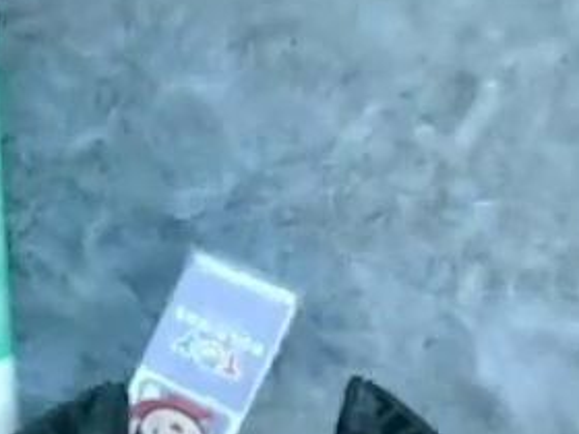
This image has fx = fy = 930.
the small printed box @ 205,360 / the spot at pixel 120,362 distance (cm) ... 2.2
farther item, the spot at pixel 364,418 vs the spot at pixel 120,362 ... spot at pixel 120,362
the small printed box @ 205,360 depth estimate (cm) ... 12.3
